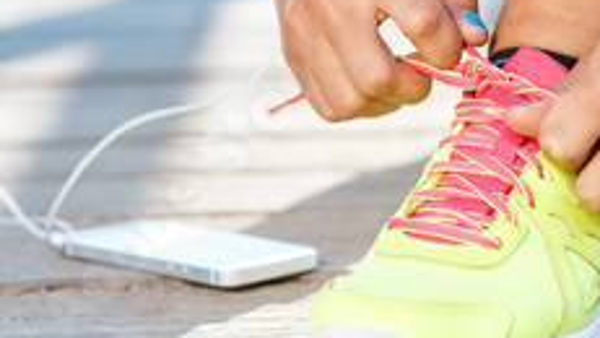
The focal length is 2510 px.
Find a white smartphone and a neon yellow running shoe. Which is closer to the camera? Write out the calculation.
White smartphone: at (190, 253), depth: about 135.3 cm
Neon yellow running shoe: at (489, 263), depth: about 116.6 cm
Compare the depths: 116.6 < 135.3
Closer: neon yellow running shoe
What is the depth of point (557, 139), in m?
1.167
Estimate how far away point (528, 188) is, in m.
1.194
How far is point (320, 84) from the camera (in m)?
1.249
